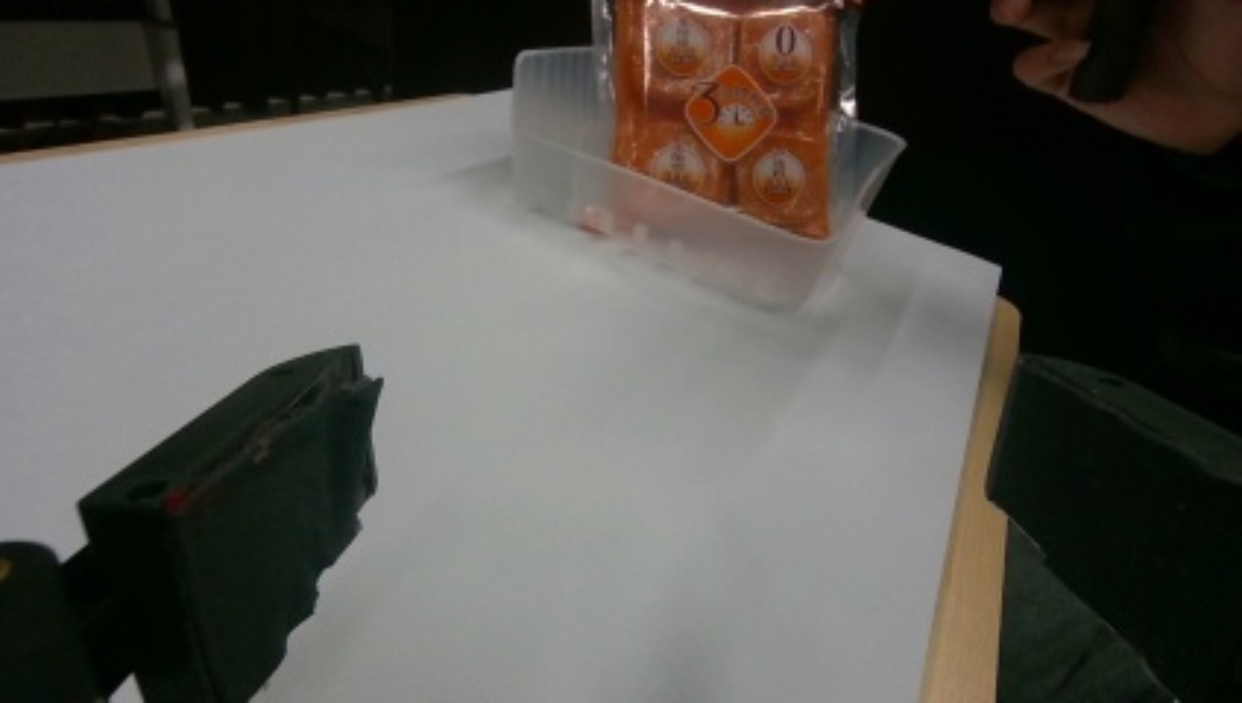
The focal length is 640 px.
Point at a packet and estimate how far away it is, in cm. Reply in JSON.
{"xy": [727, 71], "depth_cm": 38.1}
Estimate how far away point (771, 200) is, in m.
0.395
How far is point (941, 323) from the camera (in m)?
0.414
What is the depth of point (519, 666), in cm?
17.9
